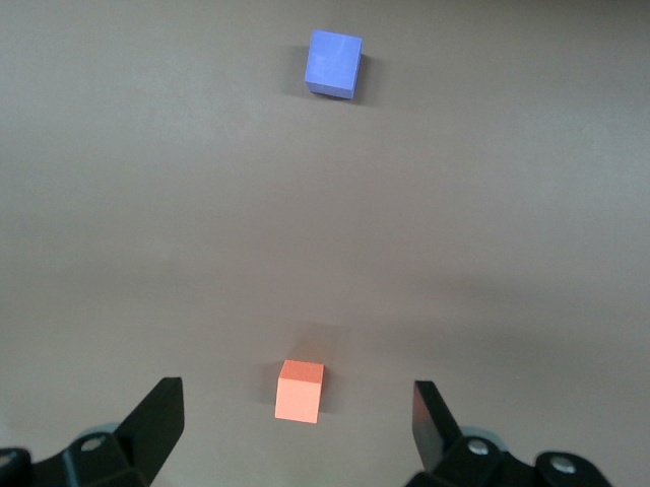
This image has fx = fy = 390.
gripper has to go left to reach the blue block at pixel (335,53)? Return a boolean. False
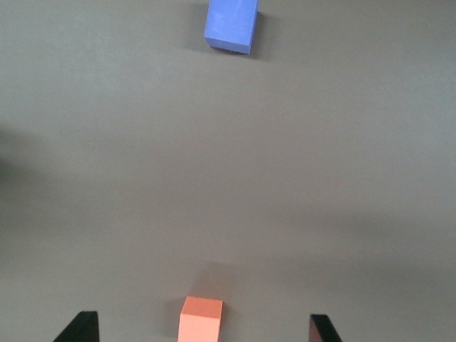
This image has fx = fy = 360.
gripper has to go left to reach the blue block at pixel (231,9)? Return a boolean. False
